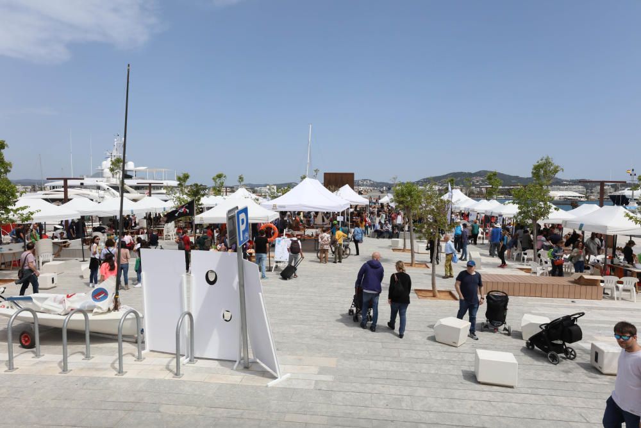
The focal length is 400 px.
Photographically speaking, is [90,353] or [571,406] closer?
[571,406]

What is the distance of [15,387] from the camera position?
493 centimetres

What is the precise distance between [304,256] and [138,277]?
704 centimetres

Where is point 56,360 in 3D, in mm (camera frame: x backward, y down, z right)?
(-5902, 2174, -3916)

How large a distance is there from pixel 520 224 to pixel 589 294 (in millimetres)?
8568

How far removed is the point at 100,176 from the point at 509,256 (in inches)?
2802

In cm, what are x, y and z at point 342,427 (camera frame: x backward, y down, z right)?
(-417, 223, 23)

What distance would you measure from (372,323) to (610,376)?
367 cm

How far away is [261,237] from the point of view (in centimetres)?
1205

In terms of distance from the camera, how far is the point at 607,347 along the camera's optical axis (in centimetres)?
578

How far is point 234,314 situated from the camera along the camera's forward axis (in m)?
5.73

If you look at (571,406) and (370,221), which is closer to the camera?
(571,406)

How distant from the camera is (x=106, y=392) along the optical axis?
15.9 ft

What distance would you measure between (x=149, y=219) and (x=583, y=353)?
26.5m

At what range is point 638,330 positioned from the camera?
8.03 metres

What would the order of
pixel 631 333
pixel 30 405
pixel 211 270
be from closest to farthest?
pixel 631 333, pixel 30 405, pixel 211 270

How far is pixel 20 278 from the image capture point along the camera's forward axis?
8852 mm

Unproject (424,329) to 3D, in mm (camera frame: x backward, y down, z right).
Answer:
(-7578, 2194, 1968)

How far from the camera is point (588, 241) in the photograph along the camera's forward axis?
1473 cm

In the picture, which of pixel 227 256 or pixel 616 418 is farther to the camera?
pixel 227 256

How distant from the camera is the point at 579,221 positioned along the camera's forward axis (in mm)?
13016

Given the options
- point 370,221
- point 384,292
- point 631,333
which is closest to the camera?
point 631,333

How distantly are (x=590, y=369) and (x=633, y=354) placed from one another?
3.01 meters
